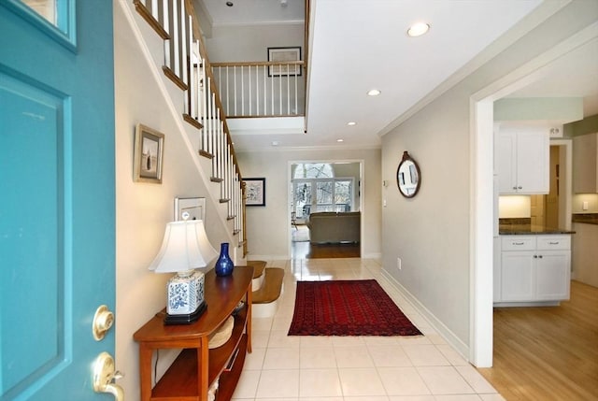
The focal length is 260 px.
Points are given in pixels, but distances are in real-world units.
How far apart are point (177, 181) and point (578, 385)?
311 centimetres

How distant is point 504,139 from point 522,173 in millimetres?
470

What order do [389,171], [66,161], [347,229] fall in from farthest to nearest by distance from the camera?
[347,229] → [389,171] → [66,161]

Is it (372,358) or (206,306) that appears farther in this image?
(372,358)

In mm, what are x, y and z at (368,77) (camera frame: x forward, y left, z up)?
(2258, -595, 1055)

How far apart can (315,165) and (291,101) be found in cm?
661

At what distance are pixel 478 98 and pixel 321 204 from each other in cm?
969

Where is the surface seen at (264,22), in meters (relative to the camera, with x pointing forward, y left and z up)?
(5.02, 0.65, 3.37)

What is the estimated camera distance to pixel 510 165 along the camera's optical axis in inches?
124

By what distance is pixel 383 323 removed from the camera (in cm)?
278

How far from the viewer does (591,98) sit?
115 inches

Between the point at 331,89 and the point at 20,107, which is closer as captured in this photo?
the point at 20,107

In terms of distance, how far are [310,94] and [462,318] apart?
2451 millimetres

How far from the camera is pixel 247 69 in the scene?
5.01 metres

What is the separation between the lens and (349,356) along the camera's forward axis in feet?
7.37

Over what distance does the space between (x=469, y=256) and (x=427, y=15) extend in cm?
176

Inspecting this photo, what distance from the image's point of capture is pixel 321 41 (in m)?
1.77

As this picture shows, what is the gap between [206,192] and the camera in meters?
2.29

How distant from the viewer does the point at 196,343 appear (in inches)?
50.7

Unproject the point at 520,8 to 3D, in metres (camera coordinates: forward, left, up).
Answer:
(1.47, -1.23, 1.06)

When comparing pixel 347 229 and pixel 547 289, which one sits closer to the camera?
pixel 547 289

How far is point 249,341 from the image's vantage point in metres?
2.29

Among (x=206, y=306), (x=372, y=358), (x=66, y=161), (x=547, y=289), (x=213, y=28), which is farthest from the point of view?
(x=213, y=28)
